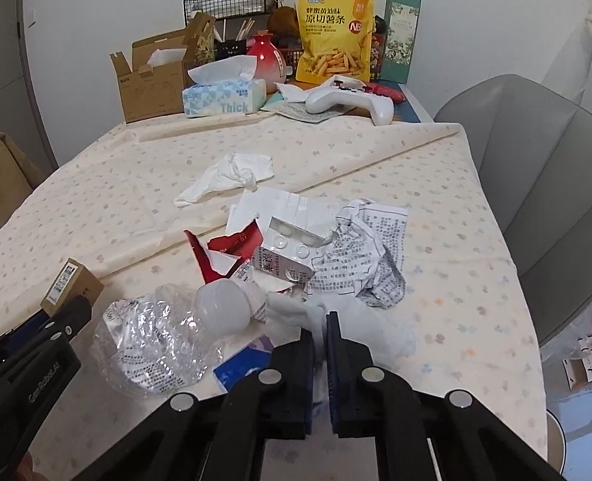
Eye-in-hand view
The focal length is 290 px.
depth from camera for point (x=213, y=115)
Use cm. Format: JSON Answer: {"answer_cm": 46.3}
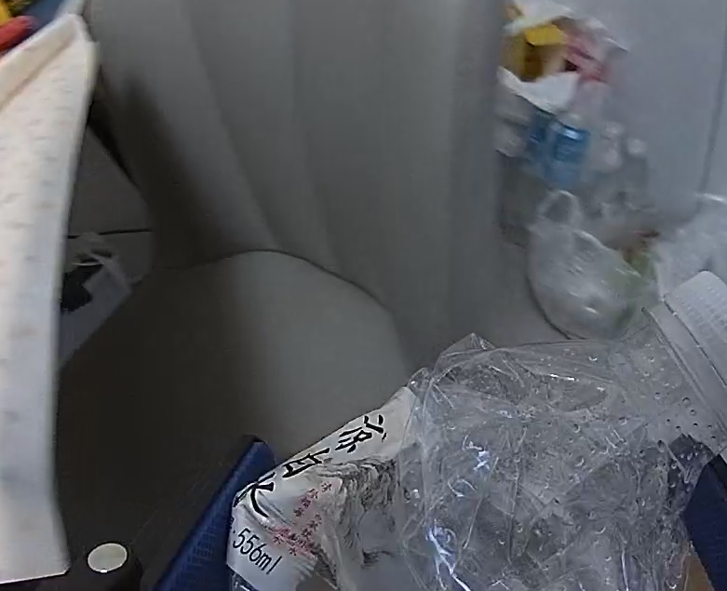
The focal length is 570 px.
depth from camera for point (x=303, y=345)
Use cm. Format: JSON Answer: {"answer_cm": 53.2}
